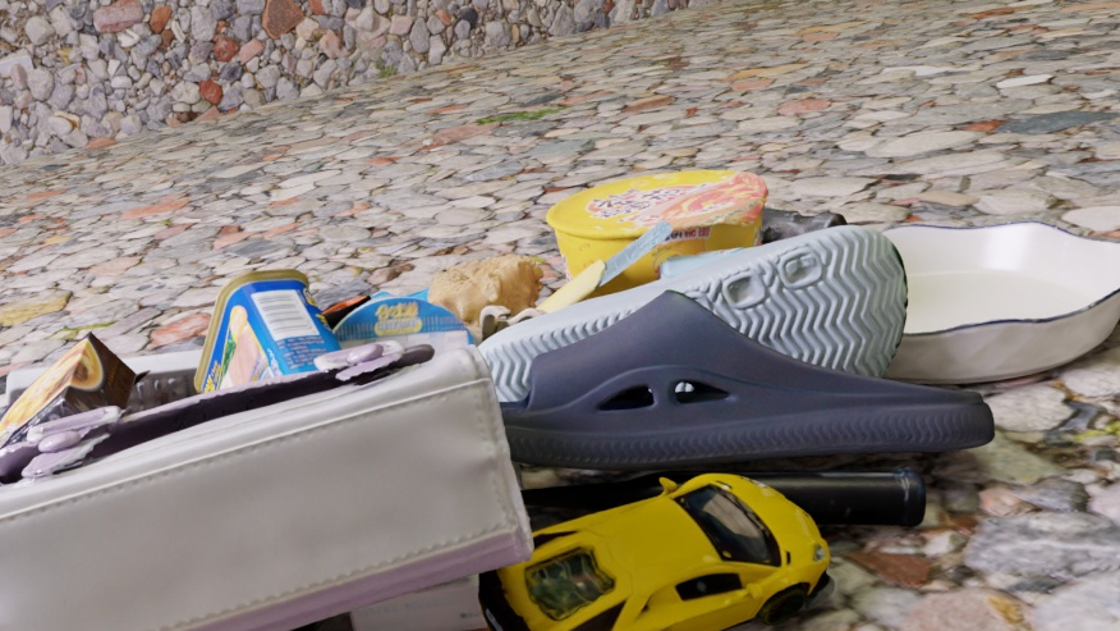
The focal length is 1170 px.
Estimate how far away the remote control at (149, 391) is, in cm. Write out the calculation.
Edges: (4, 396), (194, 376)
Actual size parallel to the image plane ≈ 12.9 cm
Apparent size = √((194 − 4)² + (396 − 376)²) = 191 px
Distance = focal length × actual size ÷ apparent size = 1170 × 12.9 ÷ 191 = 79.0 cm
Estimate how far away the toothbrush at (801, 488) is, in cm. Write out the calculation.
Edges: (523, 498), (927, 498)
Actual size parallel to the image plane ≈ 18.7 cm
Apparent size = 927 − 523 = 404 px
Distance = focal length × actual size ÷ apparent size = 1170 × 18.7 ÷ 404 = 54.2 cm
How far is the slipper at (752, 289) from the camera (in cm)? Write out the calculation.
Edges: (479, 346), (907, 313)
Actual size parallel to the image plane ≈ 24.0 cm
Apparent size = √((907 − 479)² + (346 − 313)²) = 429 px
Distance = focal length × actual size ÷ apparent size = 1170 × 24.0 ÷ 429 = 65.5 cm
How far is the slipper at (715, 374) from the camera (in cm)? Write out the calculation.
Edges: (506, 430), (984, 398)
Actual size parallel to the image plane ≈ 23.6 cm
Apparent size = √((984 − 506)² + (430 − 398)²) = 479 px
Distance = focal length × actual size ÷ apparent size = 1170 × 23.6 ÷ 479 = 57.6 cm
